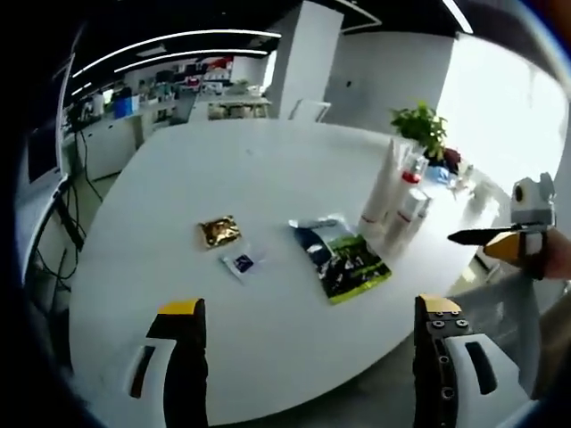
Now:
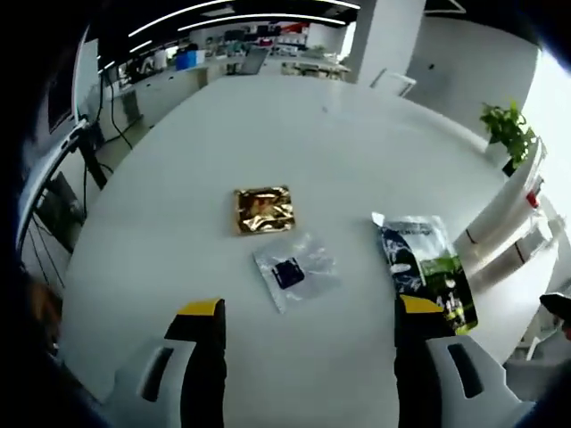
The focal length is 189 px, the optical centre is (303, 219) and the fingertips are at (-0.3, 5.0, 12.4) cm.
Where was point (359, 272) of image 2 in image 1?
[286, 256]
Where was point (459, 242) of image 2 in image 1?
[360, 225]
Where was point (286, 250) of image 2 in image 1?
[239, 251]
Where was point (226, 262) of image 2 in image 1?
[200, 268]
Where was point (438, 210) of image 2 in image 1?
[342, 208]
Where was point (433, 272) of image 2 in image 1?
[339, 247]
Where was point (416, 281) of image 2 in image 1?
[326, 254]
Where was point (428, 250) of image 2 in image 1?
[333, 235]
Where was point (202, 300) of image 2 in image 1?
[182, 300]
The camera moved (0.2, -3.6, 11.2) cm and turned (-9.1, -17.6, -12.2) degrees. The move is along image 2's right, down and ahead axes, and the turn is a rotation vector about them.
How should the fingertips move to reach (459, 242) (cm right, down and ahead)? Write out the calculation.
Same point in image 1: (360, 225)
Lens distortion: too large to triangulate
Depth ≈ 17.9 cm
Right of the camera ≈ 20.0 cm
Down from the camera ≈ 3.1 cm
Offset = (right, down, depth) − fingertips = (20.0, 3.1, 17.9) − (-0.3, 5.0, 12.4) = (20.3, -1.9, 5.5) cm
Between the fingers? no
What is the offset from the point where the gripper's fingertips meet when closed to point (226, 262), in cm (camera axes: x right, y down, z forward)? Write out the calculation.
Same point in image 1: (200, 268)
Lens distortion: large, but it mostly cancels out here
With the camera's turn undone = (200, 268) rotated by (9.1, 17.6, 12.2) degrees = (263, 219)
Parallax in y = 219 − 262 = -43 px
Pixels from centre = 219 − 219 = 0 px
Depth = (focal length × move down − pixels from centre × move ahead) ÷ parallax = (189 × (-3.6) − 0 × 11.2) ÷ (-43) = (-680.4 − 0) ÷ (-43) = -680.4 ÷ (-43) = 15.8 cm
Right of the camera ≈ -7.0 cm
Down from the camera ≈ 3.9 cm
Offset = (right, down, depth) − fingertips = (-7.0, 3.9, 15.8) − (-0.3, 5.0, 12.4) = (-6.7, -1.1, 3.4) cm
Between the fingers? no
